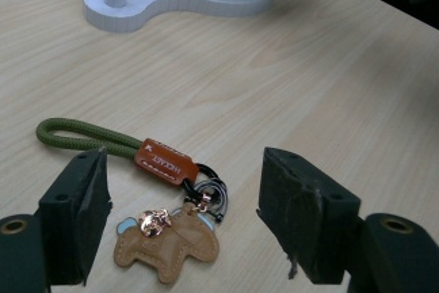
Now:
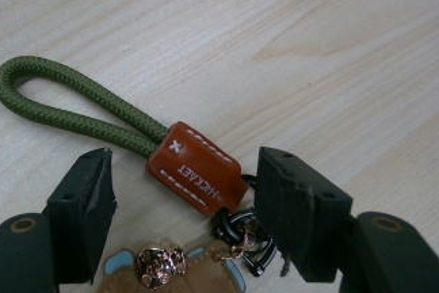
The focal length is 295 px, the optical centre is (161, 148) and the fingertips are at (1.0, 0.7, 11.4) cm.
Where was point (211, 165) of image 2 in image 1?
[172, 155]
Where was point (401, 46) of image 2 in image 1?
[268, 91]
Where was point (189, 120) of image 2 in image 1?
[154, 141]
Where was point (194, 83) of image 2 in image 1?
[153, 122]
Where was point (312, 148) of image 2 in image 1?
[233, 148]
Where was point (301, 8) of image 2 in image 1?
[205, 81]
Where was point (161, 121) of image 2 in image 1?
[138, 139]
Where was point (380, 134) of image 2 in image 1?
[272, 135]
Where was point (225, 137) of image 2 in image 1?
[179, 148]
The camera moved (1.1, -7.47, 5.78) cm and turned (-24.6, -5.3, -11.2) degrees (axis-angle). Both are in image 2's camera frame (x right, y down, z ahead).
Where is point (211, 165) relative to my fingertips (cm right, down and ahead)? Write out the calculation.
In image 1: (172, 155)
Lens distortion: small
Without the rotation = (172, 155) rotated by (24.6, 5.3, 11.2) degrees = (213, 27)
Parallax in y = 27 - 165 = -138 px
Pixels from centre = 27 - 148 = -121 px
Depth = (focal length · move down - pixels from centre · move ahead) / parallax = (295 · (-7.47) - (-121) · 5.78) / (-138) = (-2203.65 - (-699.38)) / (-138) = -1504.27 / (-138) = 10.9 cm
Right of the camera = (x - centre x) · depth / focal length = (211 - 161) · 10.9 / 295 = 1.8 cm
Down from the camera = (y - centre y) · depth / focal length = (165 - 148) · 10.9 / 295 = 0.6 cm
From the fingertips = (right, down, depth) - fingertips = (1.8, 0.6, 10.9) - (1.0, 0.7, 11.4) = (0.8, -0.1, -0.5) cm
Between the fingers? yes
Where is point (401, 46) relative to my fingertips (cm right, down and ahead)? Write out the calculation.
In image 1: (268, 91)
Lens distortion: small
Without the rotation = (268, 91) rotated by (24.6, 5.3, 11.2) degrees = (350, -35)
Parallax in y = -35 - 46 = -81 px
Pixels from centre = -35 - 148 = -183 px
Depth = (focal length · move down - pixels from centre · move ahead) / parallax = (295 · (-7.47) - (-183) · 5.78) / (-81) = (-2203.65 - (-1057.74)) / (-81) = -1145.91 / (-81) = 14.1 cm
Right of the camera = (x - centre x) · depth / focal length = (401 - 161) · 14.1 / 295 = 11.5 cm
Down from the camera = (y - centre y) · depth / focal length = (46 - 148) · 14.1 / 295 = -4.9 cm
From the fingertips = (right, down, depth) - fingertips = (11.5, -4.9, 14.1) - (1.0, 0.7, 11.4) = (10.5, -5.6, 2.7) cm
Between the fingers? no
